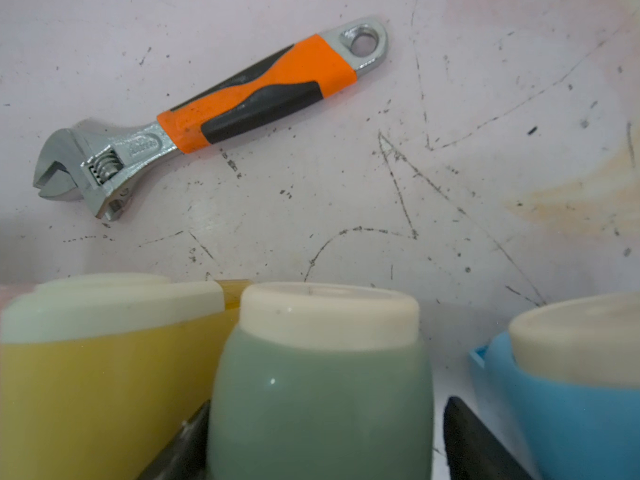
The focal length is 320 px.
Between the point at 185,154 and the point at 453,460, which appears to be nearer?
the point at 453,460

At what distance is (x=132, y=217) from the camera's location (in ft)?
0.59

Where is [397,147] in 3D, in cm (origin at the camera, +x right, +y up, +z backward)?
(3.7, 4.1, -14.9)

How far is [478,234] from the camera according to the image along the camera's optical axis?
137mm

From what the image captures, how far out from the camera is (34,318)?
80mm

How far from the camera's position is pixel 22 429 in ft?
0.26

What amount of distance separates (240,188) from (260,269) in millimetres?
41

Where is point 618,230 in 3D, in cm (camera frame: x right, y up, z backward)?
(12.3, 0.4, -12.4)

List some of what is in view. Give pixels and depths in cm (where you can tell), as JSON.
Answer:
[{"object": "orange-handled wrench", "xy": [205, 110], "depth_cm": 15.8}, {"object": "green sharpener", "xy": [323, 392]}, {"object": "yellow sharpener", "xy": [93, 392], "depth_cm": 8.0}]

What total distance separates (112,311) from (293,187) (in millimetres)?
96

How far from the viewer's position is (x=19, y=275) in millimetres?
195

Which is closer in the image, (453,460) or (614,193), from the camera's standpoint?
(453,460)

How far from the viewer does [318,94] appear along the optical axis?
151mm

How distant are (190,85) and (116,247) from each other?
9.5 centimetres

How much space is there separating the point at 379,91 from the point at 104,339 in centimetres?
14.3

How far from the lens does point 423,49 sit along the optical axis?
150mm

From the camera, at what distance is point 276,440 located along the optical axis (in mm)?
64

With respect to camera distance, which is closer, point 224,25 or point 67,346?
point 67,346
